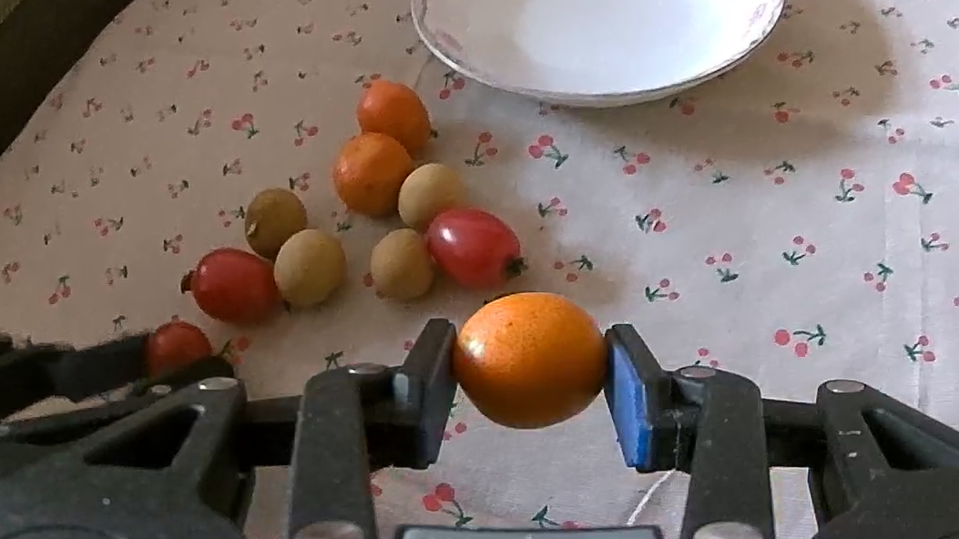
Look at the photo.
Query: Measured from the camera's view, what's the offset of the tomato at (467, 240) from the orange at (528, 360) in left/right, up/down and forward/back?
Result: Left: 2.2 centimeters, then up: 1.1 centimeters, then forward: 12.4 centimeters
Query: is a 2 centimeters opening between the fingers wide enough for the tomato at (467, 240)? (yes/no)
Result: No
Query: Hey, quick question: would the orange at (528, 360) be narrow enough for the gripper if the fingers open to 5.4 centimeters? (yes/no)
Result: Yes
